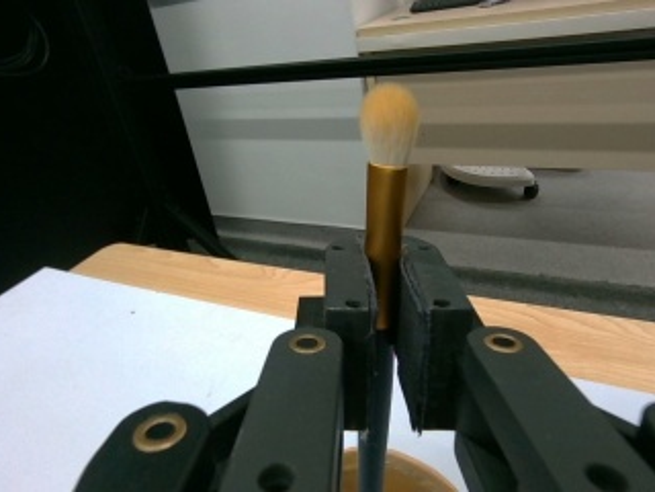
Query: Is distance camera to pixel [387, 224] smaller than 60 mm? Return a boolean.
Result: false
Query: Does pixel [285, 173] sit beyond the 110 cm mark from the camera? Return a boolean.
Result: true
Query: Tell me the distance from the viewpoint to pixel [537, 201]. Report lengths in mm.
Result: 1708
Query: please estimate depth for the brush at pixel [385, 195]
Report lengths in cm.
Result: 9.3
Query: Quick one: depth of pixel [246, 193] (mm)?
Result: 1745
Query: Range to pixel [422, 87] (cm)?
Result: 127.5
